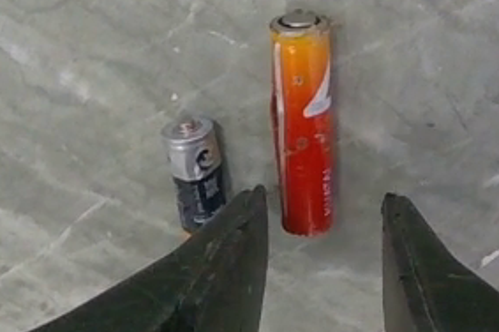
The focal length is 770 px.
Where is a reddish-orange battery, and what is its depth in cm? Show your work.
Location: (297, 30)
Edge pixels: (274, 124), (332, 122)
Size in the image = √((332 - 274)² + (124 - 122)²) = 58 px
Actual size ≈ 1.0 cm
Depth = focal length · actual size / size in the image = 770 · 1.0 / 58 = 13.3 cm
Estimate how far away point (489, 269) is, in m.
0.157
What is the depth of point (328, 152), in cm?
14.3
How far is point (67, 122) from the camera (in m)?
0.156
